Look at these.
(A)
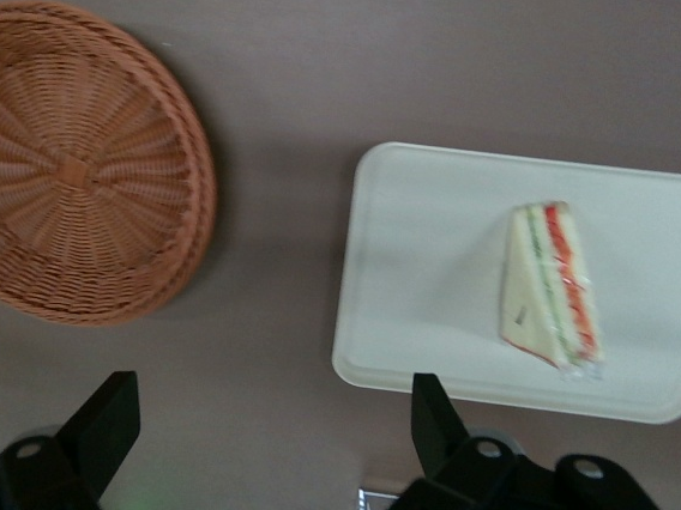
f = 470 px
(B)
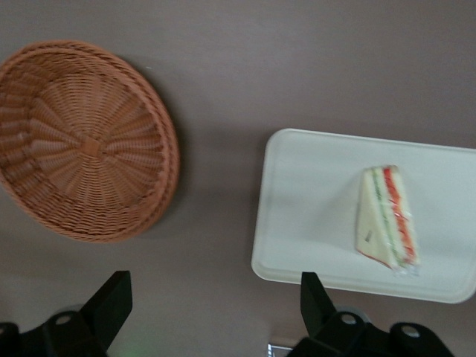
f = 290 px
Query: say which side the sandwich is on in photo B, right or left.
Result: right
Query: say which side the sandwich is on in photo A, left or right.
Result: right
